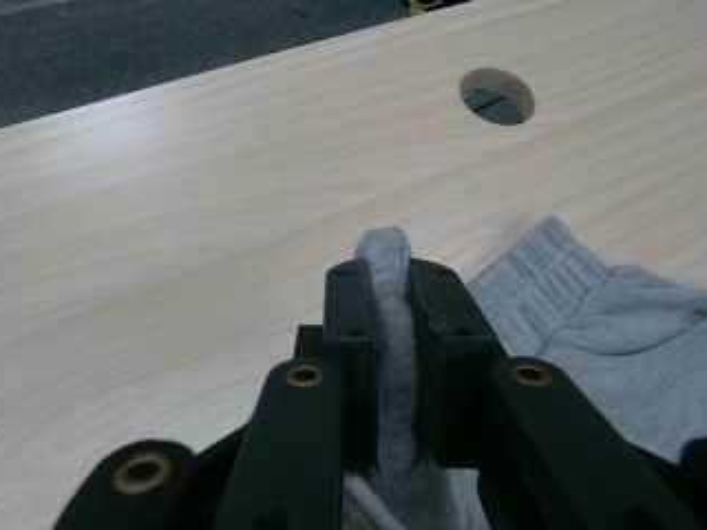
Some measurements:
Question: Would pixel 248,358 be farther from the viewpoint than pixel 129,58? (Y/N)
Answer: N

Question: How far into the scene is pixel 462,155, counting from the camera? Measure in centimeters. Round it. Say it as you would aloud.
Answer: twenty-eight centimetres

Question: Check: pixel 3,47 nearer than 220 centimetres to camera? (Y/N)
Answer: Y

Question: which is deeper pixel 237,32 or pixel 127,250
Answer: pixel 237,32

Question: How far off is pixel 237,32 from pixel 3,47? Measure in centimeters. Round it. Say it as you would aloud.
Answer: fifty-five centimetres

